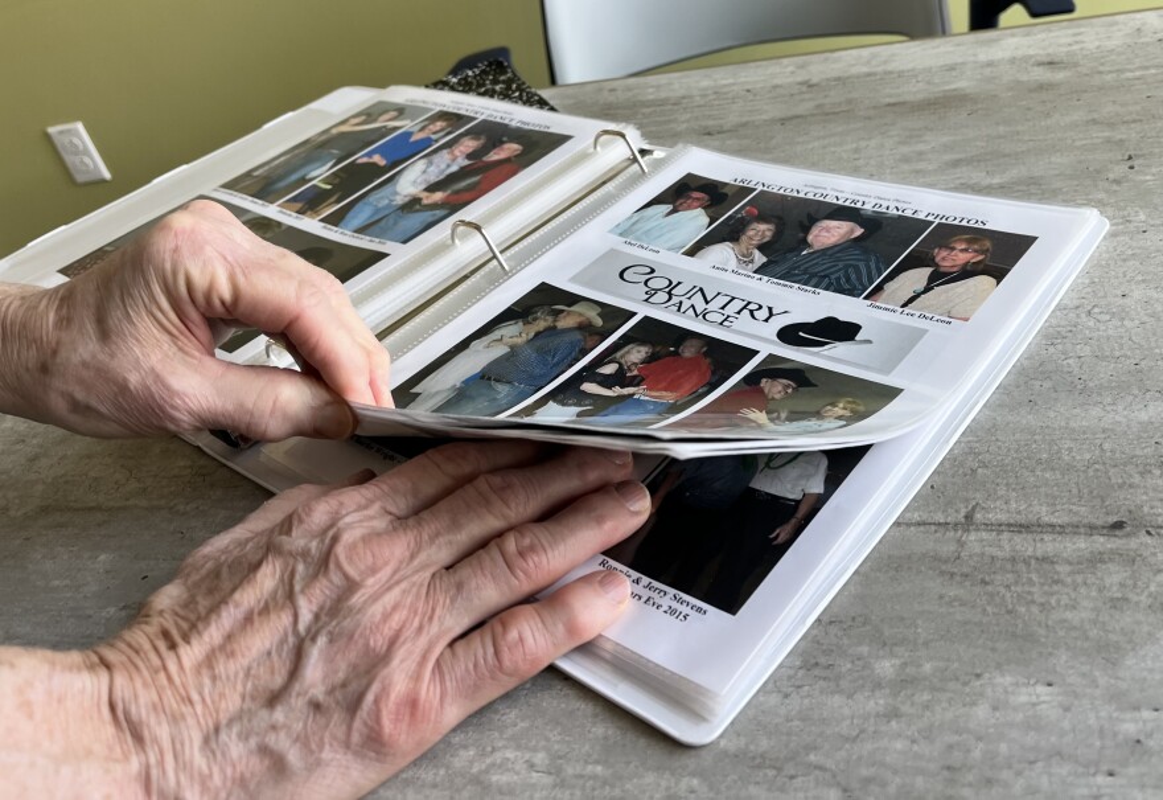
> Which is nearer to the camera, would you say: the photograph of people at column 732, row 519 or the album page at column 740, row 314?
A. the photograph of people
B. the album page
A.
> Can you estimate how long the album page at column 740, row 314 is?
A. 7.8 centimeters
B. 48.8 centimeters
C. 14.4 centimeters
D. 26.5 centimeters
D.
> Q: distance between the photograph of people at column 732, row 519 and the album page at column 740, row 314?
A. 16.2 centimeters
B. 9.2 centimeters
B.
